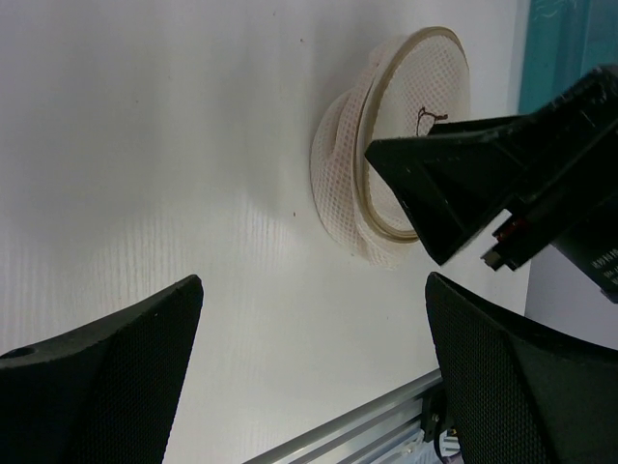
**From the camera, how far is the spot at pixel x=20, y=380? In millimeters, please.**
Around 58 millimeters.

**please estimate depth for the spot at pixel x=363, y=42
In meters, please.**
0.343 meters.

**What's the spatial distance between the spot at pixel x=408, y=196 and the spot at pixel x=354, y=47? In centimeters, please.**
About 19.6 centimeters, straight-line.

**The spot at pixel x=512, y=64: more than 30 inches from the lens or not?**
No.

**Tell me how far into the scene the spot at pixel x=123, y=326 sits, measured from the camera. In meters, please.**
It's about 0.093 meters away.

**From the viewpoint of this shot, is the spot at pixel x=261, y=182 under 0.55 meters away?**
Yes.

